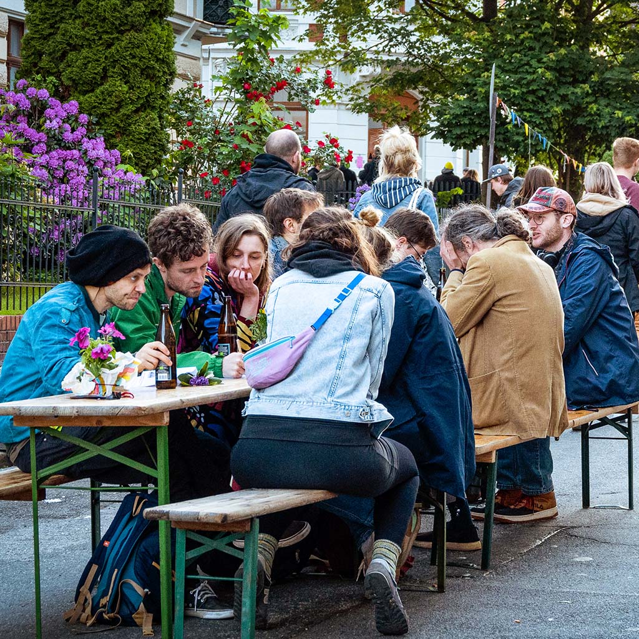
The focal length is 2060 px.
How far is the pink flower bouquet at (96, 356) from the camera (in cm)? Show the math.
Opposite edges: (65, 375), (137, 375)
Physical size ~ 27.7 cm
Apparent size = 137 - 65 = 72 px
Distance from the camera = focal length * physical size / apparent size = 2060 * 27.7 / 72 = 792.5 cm
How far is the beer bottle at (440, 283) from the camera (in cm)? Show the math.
Opposite edges: (444, 267), (438, 301)
Physical size ~ 26.6 cm
Apparent size = sqrt((444 - 438)**2 + (301 - 267)**2) = 35 px
Distance from the camera = focal length * physical size / apparent size = 2060 * 26.6 / 35 = 1565.6 cm
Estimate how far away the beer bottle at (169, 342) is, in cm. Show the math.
Opposite edges: (166, 304), (166, 389)
Physical size ~ 36.5 cm
Apparent size = 389 - 304 = 85 px
Distance from the camera = focal length * physical size / apparent size = 2060 * 36.5 / 85 = 884.6 cm
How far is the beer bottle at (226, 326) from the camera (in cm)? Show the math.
Opposite edges: (225, 296), (228, 355)
Physical size ~ 30.7 cm
Apparent size = sqrt((228 - 225)**2 + (355 - 296)**2) = 59 px
Distance from the camera = focal length * physical size / apparent size = 2060 * 30.7 / 59 = 1071.9 cm
